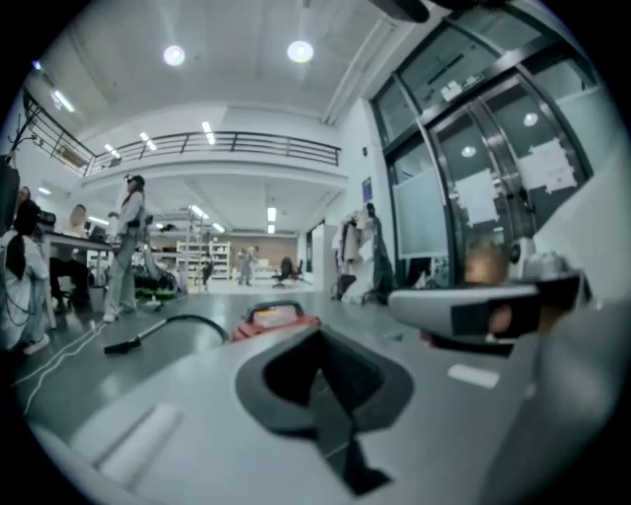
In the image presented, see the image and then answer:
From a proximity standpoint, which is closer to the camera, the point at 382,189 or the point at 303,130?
the point at 382,189

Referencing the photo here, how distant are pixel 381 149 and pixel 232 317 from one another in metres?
3.524

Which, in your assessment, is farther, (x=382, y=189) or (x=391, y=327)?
(x=382, y=189)

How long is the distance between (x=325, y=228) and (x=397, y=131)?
8.195ft

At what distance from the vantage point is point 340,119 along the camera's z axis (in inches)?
128.57

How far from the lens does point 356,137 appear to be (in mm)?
2687

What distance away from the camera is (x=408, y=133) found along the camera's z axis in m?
1.838

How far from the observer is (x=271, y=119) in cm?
280.6

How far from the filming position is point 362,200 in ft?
8.426

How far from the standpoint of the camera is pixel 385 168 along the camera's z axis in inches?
91.04

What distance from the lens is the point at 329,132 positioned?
3.309m

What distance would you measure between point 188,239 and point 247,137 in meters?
2.453

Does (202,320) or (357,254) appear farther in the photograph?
(357,254)

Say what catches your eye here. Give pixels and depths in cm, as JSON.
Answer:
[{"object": "vacuum cleaner", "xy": [276, 321], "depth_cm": 31.8}]

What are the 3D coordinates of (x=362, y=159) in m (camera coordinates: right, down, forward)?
(0.870, -1.815, 2.536)

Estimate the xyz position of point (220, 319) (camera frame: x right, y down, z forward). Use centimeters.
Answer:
(-98.3, 67.5, 127.2)

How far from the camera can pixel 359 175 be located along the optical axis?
8.685 ft

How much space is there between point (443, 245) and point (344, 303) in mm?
1552
